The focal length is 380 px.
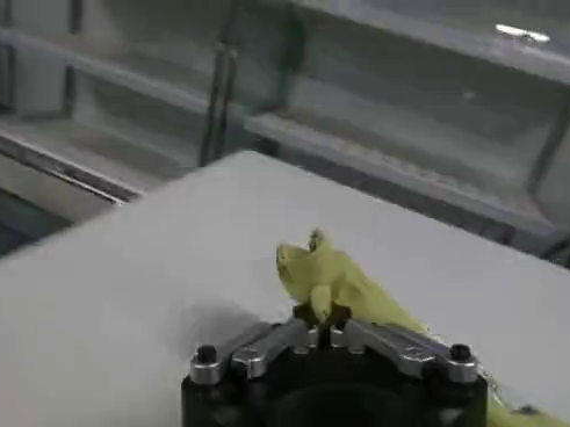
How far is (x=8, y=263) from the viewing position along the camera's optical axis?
293 millimetres

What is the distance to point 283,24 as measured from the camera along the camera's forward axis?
1.208m

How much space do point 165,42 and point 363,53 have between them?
78.6 centimetres

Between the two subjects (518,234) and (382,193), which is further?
(382,193)

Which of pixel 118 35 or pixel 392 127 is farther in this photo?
pixel 118 35

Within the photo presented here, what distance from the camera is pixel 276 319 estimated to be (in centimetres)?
31.2

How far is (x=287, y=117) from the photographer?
1.279 m

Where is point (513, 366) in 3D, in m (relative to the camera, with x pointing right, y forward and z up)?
(0.206, 0.333, -0.137)

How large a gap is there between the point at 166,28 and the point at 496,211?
4.437ft

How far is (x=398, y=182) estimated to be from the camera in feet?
3.427

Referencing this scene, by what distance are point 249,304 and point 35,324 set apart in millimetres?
149

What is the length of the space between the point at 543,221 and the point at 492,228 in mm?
341

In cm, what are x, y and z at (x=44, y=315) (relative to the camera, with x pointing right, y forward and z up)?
(-16.1, 25.9, -6.8)

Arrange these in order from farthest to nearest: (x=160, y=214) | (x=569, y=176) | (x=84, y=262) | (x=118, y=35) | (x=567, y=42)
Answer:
(x=118, y=35), (x=567, y=42), (x=569, y=176), (x=160, y=214), (x=84, y=262)

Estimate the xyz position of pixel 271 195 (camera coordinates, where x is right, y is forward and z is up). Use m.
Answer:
(-0.018, 0.530, 0.025)

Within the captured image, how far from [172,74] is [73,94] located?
0.615 meters

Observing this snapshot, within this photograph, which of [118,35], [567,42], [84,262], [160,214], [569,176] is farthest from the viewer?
[118,35]

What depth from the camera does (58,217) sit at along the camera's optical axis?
1.377 meters

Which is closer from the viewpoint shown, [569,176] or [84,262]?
[84,262]

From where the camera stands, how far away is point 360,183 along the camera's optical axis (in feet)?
4.659

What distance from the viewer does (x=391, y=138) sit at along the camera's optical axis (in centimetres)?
135.5

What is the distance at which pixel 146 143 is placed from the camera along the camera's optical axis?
5.386 ft

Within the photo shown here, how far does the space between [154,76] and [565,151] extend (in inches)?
50.77
